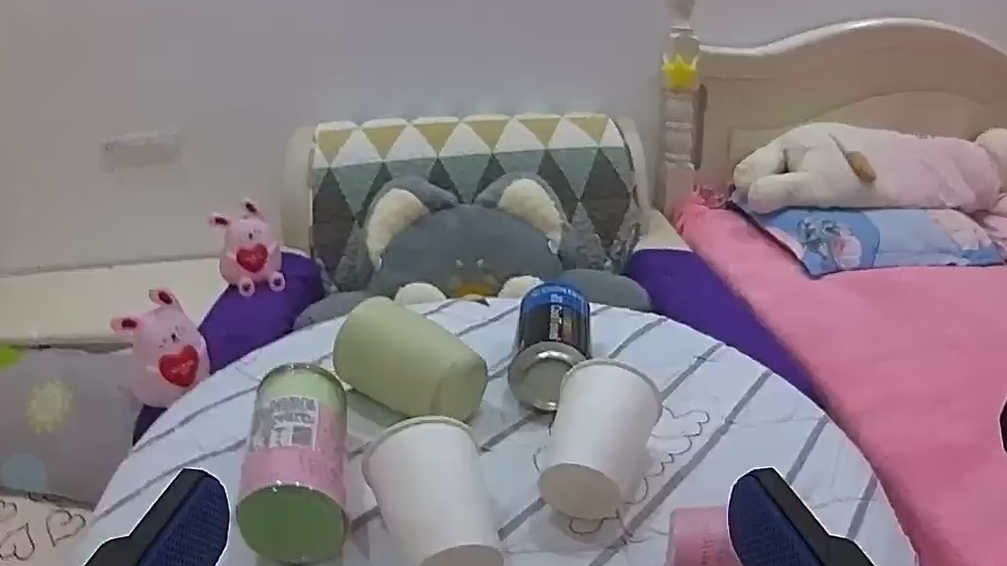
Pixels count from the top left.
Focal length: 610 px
If the arm on the image's left takes whichever of the two is further left, which does it take, the pink-green can at (293, 466) or the dark can at (556, 315)?
Options: the dark can | the pink-green can
the pink-green can
Slicing the image top to bottom at a point between the dark can at (556, 315) and the pink-green can at (293, 466), would the pink-green can at (293, 466) be in the right or left half?
Options: right | left
left
